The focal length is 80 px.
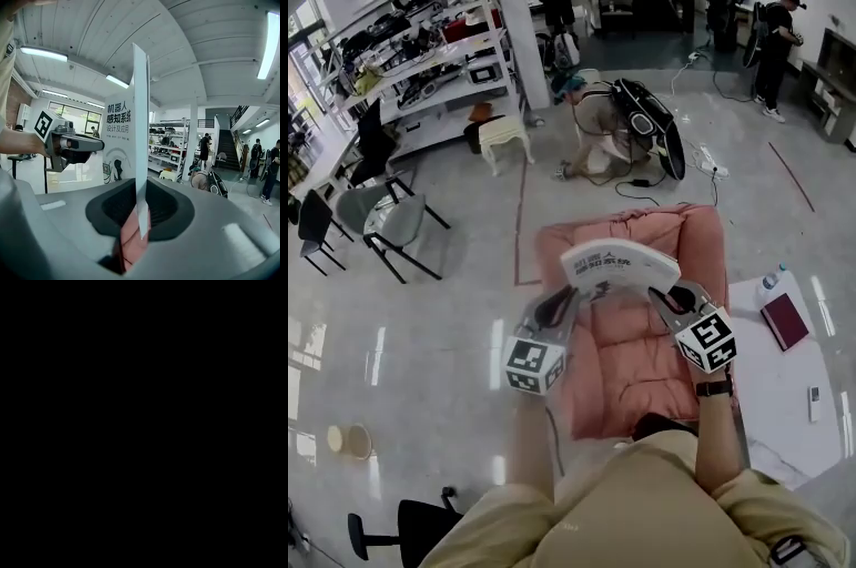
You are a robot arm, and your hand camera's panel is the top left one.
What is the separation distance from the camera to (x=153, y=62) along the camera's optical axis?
4.582 ft

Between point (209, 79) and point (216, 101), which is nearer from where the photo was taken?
point (209, 79)

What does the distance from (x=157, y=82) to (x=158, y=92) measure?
1.813 feet

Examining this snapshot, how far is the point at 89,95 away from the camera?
306.4cm

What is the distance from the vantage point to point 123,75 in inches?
76.85

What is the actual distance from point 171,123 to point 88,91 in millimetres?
3591

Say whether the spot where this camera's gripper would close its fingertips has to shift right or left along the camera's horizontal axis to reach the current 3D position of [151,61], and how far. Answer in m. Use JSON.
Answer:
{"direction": "right", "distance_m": 0.236}

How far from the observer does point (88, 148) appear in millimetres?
173

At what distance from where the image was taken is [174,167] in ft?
9.289

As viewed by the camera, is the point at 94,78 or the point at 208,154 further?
the point at 208,154

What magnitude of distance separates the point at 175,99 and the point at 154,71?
157.3 cm

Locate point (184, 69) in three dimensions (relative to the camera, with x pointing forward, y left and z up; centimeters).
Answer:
(136.6, -98.6, 160.4)

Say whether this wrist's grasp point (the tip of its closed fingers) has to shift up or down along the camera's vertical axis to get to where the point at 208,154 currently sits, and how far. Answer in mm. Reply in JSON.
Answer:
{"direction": "down", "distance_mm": 660}

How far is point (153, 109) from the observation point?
12.501 ft

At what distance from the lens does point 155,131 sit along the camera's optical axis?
2.999 m

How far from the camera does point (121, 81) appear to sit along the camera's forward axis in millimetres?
1748

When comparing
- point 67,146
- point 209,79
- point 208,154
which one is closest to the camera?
point 67,146

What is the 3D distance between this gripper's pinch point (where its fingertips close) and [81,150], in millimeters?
143

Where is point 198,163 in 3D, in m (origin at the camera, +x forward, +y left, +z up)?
(2.481, -2.040, -0.833)

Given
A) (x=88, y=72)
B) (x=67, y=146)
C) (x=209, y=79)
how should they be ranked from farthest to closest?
(x=88, y=72), (x=209, y=79), (x=67, y=146)

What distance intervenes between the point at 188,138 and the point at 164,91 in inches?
71.44

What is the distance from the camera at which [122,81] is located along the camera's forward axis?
5.763 ft

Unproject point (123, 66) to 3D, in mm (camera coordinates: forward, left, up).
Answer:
(1598, 426, 1802)

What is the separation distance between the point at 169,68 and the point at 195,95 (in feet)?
4.632

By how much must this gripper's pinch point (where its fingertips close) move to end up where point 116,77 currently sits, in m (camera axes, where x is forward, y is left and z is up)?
(1.522, 0.558, 1.523)

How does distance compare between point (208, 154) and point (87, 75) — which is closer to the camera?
point (87, 75)

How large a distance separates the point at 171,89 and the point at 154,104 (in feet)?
3.301
